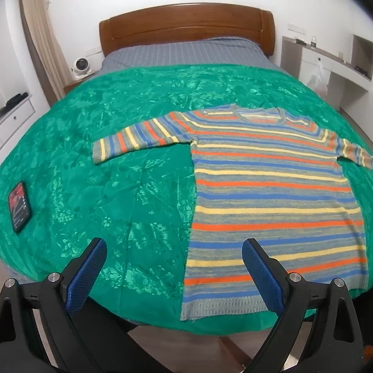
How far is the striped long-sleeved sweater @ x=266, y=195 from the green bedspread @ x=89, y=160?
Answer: 0.386 m
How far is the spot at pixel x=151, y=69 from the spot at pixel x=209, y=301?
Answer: 1.161 m
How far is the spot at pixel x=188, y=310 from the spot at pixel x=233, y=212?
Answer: 0.160 m
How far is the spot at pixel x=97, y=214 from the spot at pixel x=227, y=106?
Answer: 0.458 m
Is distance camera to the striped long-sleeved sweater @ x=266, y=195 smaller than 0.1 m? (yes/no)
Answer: no
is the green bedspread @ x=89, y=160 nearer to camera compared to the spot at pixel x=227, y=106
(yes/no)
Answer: yes
